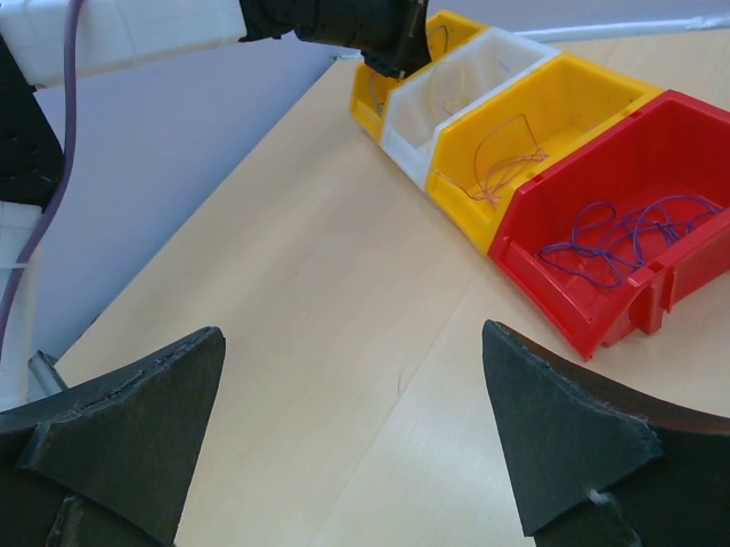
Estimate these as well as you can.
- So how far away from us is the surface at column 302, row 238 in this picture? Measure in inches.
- Roughly 21.9 in from the viewpoint.
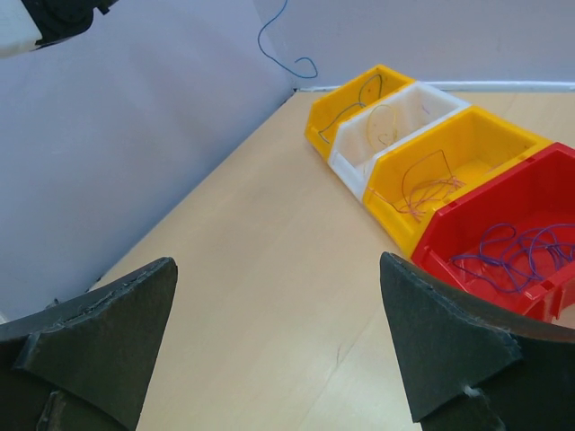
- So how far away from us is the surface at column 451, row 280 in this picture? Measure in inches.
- Roughly 13.1 in from the viewpoint.
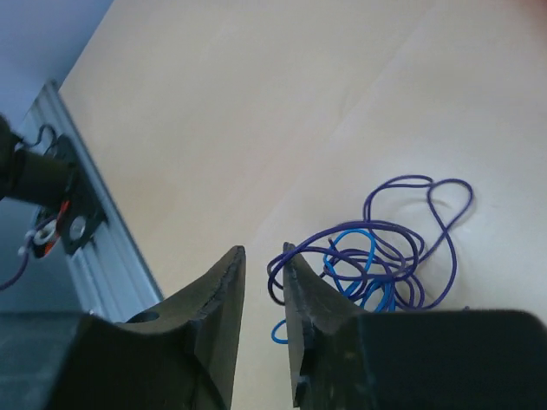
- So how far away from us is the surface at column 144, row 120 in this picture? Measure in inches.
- Roughly 15.4 in from the viewpoint.
